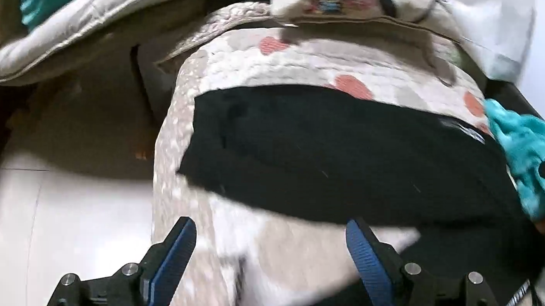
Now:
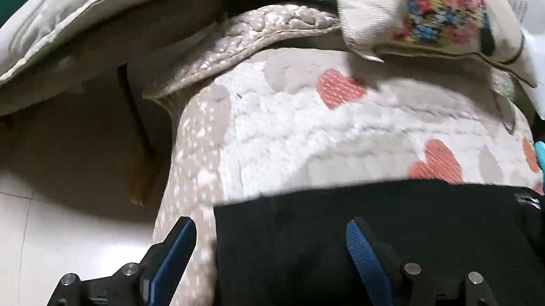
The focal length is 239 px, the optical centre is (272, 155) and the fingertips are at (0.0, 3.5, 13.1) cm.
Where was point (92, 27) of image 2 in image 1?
[127, 16]
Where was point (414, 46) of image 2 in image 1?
[324, 16]
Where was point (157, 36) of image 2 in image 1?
[165, 24]
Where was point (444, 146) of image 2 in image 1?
[356, 79]
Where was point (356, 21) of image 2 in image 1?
[278, 5]
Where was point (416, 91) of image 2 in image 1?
[331, 46]
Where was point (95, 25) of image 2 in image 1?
[129, 15]
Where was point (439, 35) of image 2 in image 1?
[341, 6]
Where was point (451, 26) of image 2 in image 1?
out of view
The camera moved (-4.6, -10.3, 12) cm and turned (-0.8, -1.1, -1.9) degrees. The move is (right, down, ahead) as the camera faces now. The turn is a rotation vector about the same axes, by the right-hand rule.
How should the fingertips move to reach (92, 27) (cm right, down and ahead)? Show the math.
In image 1: (127, 16)
Lens distortion: too large to triangulate
Estimated depth ≈ 13.6 cm
Right of the camera ≈ -15.1 cm
Down from the camera ≈ -10.8 cm
Offset = (right, down, depth) - fingertips = (-15.1, -10.8, 13.6) - (0.0, 3.5, 13.1) = (-15.1, -14.3, 0.5) cm
Between the fingers? no
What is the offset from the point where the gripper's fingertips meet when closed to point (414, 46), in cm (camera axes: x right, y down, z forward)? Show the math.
In image 1: (324, 16)
Lens distortion: too large to triangulate
Estimated depth ≈ 17.7 cm
Right of the camera ≈ 13.3 cm
Down from the camera ≈ -10.2 cm
Offset = (right, down, depth) - fingertips = (13.3, -10.2, 17.7) - (0.0, 3.5, 13.1) = (13.3, -13.7, 4.6) cm
Between the fingers? no
